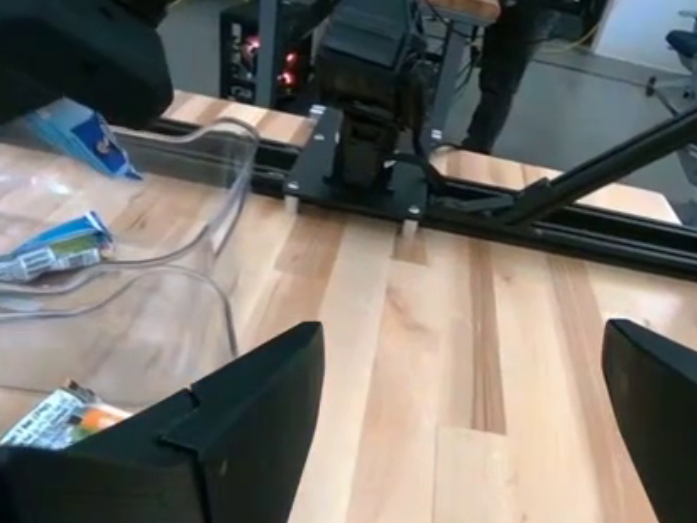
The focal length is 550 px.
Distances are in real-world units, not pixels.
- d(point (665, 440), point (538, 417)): 281 millimeters
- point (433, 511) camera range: 285 millimeters
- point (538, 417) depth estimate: 341 millimeters
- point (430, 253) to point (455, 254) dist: 23 millimeters
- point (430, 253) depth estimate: 471 millimeters
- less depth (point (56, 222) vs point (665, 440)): point (665, 440)
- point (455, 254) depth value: 472 millimeters
